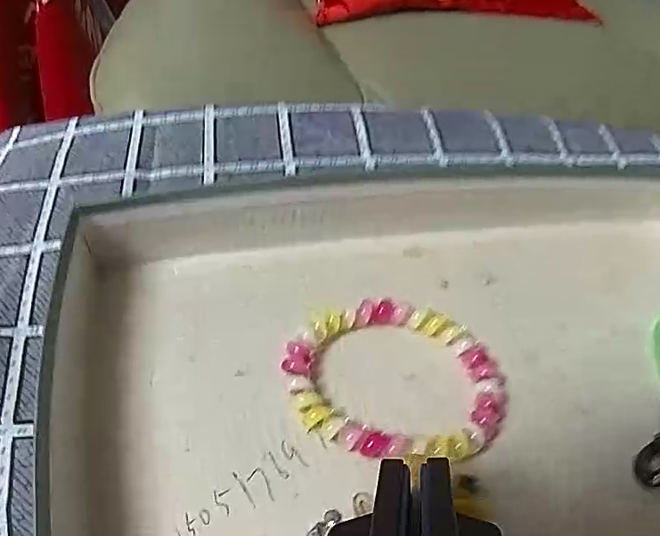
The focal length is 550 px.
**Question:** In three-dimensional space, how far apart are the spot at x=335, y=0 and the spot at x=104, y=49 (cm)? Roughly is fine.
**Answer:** I'd say 31cm.

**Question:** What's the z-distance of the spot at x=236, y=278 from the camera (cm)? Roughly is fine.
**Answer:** 21cm from the camera.

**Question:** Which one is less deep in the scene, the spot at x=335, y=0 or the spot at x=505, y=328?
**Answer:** The spot at x=505, y=328 is the nearer one.

